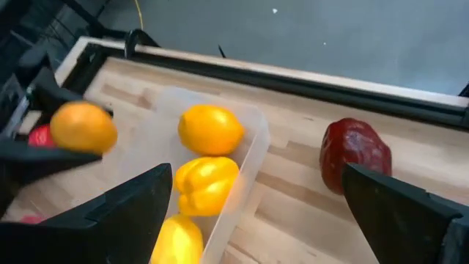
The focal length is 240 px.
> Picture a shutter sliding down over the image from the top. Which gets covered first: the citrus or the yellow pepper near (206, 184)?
The citrus.
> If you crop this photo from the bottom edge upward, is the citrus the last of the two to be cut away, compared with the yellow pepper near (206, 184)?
Yes.
